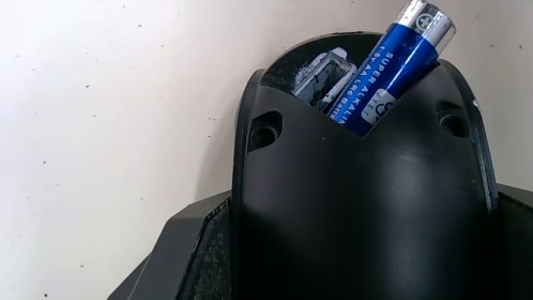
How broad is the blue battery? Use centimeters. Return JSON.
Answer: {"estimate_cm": 1.2}
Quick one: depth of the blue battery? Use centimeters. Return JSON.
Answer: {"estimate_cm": 9.2}
